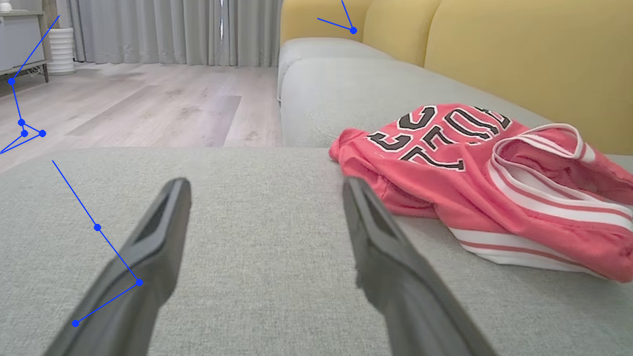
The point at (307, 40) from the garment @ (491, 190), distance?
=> 243.6 cm
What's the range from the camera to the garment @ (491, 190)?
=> 30.9 cm
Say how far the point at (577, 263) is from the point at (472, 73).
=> 120.8 cm
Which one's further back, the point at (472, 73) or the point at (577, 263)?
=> the point at (472, 73)
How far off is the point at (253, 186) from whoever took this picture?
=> 38.8 cm
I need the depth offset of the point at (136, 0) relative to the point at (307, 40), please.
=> 86.3 cm
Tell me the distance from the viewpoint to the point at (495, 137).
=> 37.5 cm
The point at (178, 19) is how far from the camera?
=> 352.7 cm
